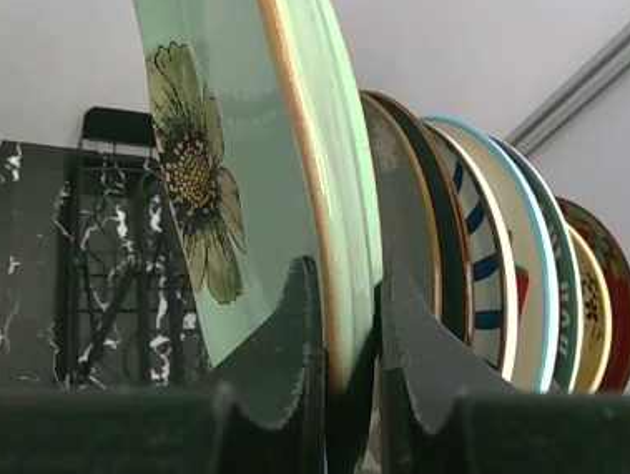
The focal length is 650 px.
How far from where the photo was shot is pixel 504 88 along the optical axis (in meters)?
0.688

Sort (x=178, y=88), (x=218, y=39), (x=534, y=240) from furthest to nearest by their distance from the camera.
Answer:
(x=534, y=240), (x=178, y=88), (x=218, y=39)

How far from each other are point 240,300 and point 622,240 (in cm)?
54.5

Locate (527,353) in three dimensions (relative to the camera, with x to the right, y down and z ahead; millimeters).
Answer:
(90, 49, 272)

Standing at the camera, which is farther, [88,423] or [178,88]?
[178,88]

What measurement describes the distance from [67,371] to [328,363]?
0.500 m

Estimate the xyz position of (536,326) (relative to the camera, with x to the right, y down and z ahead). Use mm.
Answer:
(93, 38, 272)

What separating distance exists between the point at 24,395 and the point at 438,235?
0.725ft

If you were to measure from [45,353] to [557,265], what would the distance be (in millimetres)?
435

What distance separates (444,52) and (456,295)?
437 mm

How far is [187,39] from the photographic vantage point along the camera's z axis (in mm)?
210

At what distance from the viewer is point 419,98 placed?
2.245 ft

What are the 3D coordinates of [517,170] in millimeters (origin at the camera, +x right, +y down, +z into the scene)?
(95, -31, 297)

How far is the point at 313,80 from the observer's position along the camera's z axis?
11.2 centimetres

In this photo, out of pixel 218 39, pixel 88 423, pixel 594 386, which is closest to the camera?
pixel 88 423

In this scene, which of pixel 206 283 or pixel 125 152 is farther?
pixel 125 152

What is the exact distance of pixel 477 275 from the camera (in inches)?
10.69

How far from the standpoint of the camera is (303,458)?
2.88 inches

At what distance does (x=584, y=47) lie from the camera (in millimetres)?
646

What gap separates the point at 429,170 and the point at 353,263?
153 mm

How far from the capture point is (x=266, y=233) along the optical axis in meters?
0.188

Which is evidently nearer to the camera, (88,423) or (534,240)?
(88,423)

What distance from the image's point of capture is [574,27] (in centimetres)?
61.7
